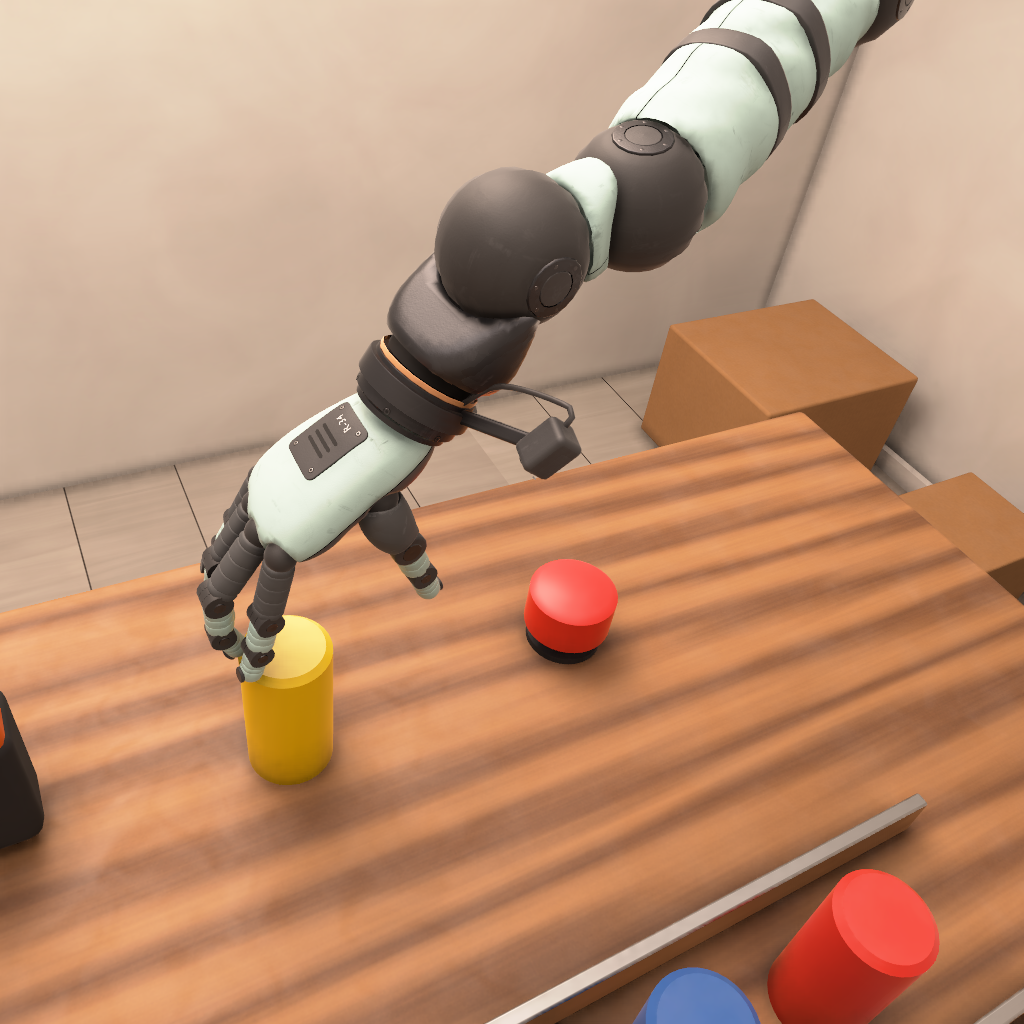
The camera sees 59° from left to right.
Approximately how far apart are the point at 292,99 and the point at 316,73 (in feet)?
0.197

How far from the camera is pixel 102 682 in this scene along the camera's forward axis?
2.101 ft

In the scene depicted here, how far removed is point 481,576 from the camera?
763mm

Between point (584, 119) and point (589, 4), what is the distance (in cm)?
21.8

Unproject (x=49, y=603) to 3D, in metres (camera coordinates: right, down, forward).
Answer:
(-0.347, 0.069, 0.684)

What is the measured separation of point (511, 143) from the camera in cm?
183.5

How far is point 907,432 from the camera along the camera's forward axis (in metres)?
2.234

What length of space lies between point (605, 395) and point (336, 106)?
3.343 feet

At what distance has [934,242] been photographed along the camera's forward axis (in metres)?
2.049

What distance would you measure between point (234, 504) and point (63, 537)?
1439 mm

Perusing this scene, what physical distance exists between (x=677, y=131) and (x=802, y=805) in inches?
17.93

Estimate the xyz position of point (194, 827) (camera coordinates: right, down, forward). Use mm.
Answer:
(-199, 198, 573)

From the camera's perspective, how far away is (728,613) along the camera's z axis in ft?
2.526

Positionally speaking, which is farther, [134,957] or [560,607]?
[560,607]

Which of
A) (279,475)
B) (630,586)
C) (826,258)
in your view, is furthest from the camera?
(826,258)

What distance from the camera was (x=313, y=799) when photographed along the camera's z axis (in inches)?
23.50

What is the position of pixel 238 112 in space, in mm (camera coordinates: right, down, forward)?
(-464, -677, 1547)

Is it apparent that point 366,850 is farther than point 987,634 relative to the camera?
No

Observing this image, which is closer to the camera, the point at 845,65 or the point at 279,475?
the point at 279,475

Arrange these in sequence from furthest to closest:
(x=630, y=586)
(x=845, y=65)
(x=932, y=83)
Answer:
(x=845, y=65) > (x=932, y=83) > (x=630, y=586)

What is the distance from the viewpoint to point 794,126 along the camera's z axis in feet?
7.111

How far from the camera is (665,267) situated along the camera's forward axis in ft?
7.449

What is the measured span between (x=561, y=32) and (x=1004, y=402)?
121.6 centimetres
